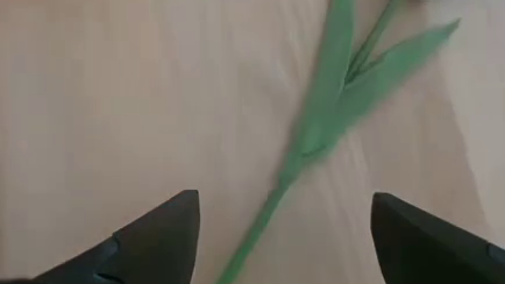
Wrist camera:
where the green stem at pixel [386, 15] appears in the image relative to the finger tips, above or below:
above
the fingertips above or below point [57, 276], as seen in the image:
above
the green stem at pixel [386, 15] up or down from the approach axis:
up
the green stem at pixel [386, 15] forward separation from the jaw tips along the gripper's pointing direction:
0.082 meters
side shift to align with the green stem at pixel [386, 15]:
0.049 meters to the right
